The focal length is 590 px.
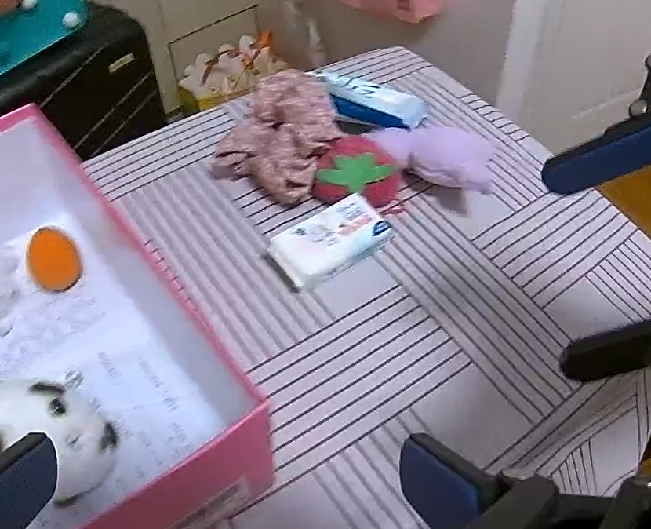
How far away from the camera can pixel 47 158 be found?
1.287 feet

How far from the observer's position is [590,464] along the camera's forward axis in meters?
0.334

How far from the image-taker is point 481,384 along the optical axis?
14.39 inches

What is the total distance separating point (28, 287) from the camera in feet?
1.297

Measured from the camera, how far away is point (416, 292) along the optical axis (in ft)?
1.343

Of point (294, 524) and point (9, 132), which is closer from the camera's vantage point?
point (294, 524)

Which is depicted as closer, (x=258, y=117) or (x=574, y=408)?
(x=574, y=408)

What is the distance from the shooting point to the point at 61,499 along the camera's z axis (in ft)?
0.893

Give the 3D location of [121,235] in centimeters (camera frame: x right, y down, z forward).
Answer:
(-11.0, -1.7, 30.4)

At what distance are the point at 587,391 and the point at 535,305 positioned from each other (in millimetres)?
74

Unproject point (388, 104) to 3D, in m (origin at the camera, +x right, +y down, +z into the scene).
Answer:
(0.057, -0.137, 0.491)

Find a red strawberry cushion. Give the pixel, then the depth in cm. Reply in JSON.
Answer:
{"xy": [355, 175], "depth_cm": 43.6}

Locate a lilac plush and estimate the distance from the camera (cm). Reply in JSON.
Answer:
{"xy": [447, 154], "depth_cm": 43.6}

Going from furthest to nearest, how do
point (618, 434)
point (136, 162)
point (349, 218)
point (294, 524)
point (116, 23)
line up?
point (116, 23)
point (136, 162)
point (349, 218)
point (618, 434)
point (294, 524)

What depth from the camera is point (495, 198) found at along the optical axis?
0.472 m

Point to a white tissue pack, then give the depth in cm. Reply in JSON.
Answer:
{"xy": [329, 240], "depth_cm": 40.9}

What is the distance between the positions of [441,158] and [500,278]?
0.323ft

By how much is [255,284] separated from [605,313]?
262 mm

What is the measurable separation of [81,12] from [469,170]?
748 millimetres

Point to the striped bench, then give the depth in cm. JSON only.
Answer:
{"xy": [451, 322], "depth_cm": 39.4}

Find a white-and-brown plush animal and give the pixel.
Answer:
(51,425)

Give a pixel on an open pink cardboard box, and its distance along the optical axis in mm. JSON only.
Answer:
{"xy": [216, 464], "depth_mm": 230}

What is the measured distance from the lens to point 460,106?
55.4 cm
